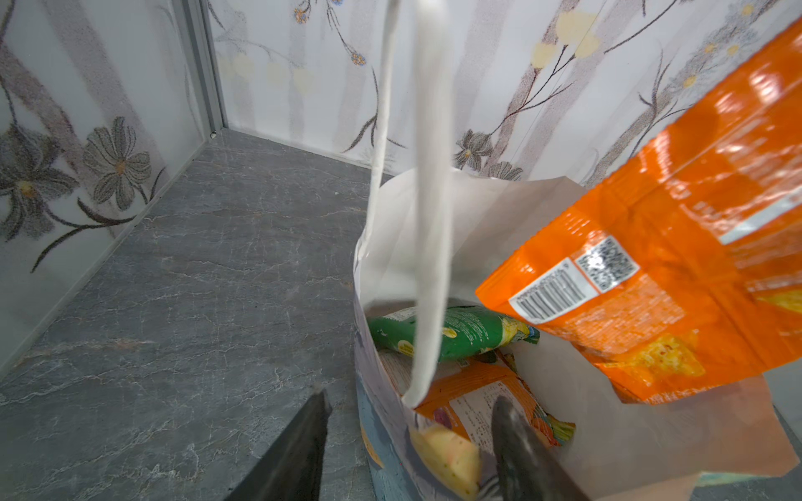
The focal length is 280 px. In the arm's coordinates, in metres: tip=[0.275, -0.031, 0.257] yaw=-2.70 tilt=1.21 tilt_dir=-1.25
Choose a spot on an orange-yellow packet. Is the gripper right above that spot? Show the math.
Orange-yellow packet: pixel (661, 275)
Where the gripper would land: (407, 409)
Error right in the picture ≈ 0.085 m
Error up in the picture ≈ 0.037 m
Picture right, in the arm's axes = (cos(yaw), sin(yaw)) = (cos(-2.70), sin(-2.70)) = (-0.904, -0.427)
Picture up, in the arm's axes = (-sin(yaw), cos(yaw)) = (0.427, -0.904)
Move = error right × picture right + error up × picture up = 0.085 × (-0.904, -0.427) + 0.037 × (0.427, -0.904) = (-0.061, -0.070) m
Goal = tip + move = (0.275, -0.031) + (-0.061, -0.070) = (0.214, -0.101) m
Distance to move = √((-0.061)² + (-0.070)²) = 0.093 m
Lined up (within 0.02 m)? 0.093 ≥ 0.02, so no
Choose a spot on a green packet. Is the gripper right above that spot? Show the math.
Green packet: pixel (477, 329)
Where the gripper would land: (407, 409)
Error right in the picture ≈ 0.093 m
Error up in the picture ≈ 0.083 m
Picture right, in the arm's axes = (cos(yaw), sin(yaw)) = (cos(-2.70), sin(-2.70)) = (-0.904, -0.427)
Picture up, in the arm's axes = (-sin(yaw), cos(yaw)) = (0.427, -0.904)
Move = error right × picture right + error up × picture up = 0.093 × (-0.904, -0.427) + 0.083 × (0.427, -0.904) = (-0.049, -0.115) m
Goal = tip + move = (0.275, -0.031) + (-0.049, -0.115) = (0.226, -0.146) m
Distance to move = √((-0.049)² + (-0.115)²) = 0.125 m
Lined up (within 0.02 m)? 0.125 ≥ 0.02, so no
